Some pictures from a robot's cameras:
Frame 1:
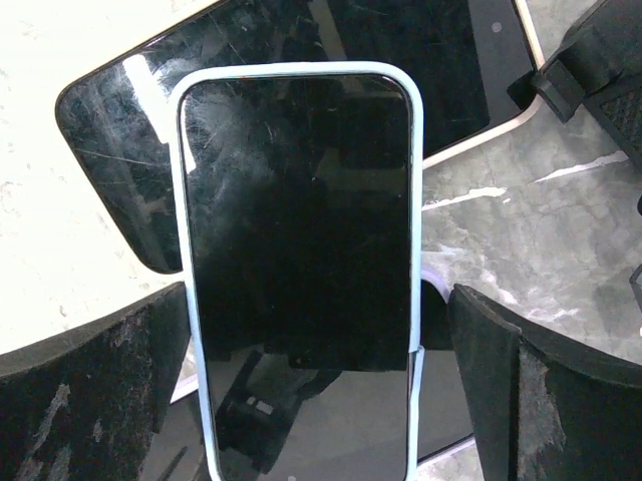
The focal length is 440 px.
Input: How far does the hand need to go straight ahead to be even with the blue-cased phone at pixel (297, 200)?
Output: 1.5 centimetres
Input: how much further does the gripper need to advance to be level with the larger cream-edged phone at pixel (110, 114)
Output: 4.0 centimetres
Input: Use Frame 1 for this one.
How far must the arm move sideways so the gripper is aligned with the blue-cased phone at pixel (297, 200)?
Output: 0.7 centimetres to the left
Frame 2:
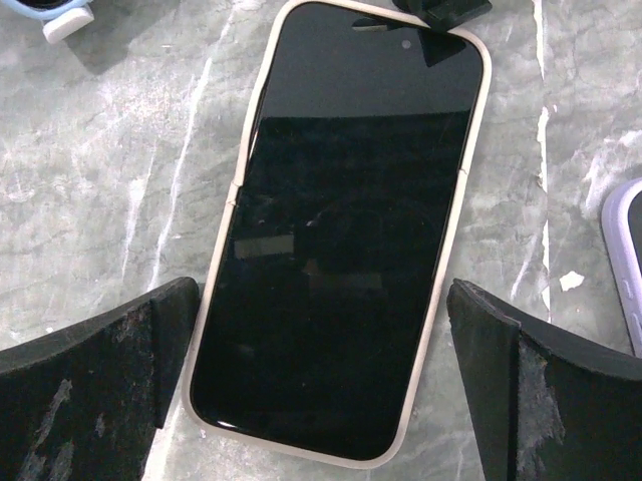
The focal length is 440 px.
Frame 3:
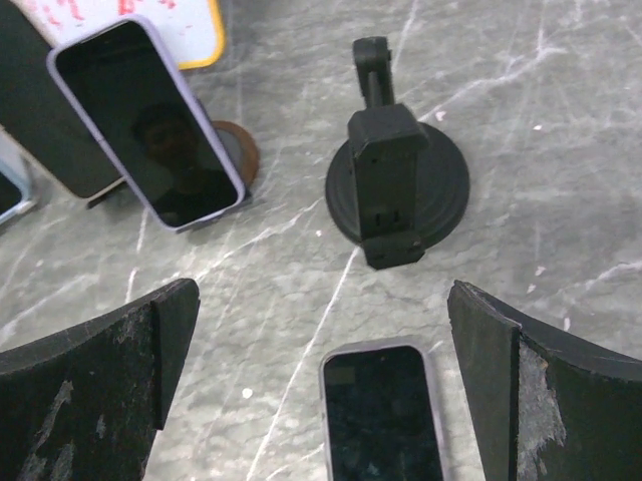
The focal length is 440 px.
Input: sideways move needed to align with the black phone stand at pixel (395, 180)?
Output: 3.0 centimetres to the right
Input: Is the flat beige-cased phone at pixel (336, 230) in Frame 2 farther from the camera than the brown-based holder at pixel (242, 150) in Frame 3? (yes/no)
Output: no
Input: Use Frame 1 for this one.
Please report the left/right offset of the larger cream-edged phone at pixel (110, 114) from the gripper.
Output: 6.9 centimetres to the left
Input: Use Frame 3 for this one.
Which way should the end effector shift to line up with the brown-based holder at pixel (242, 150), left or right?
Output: left
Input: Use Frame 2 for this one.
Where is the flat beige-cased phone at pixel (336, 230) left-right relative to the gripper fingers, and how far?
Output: 0.5 centimetres to the right
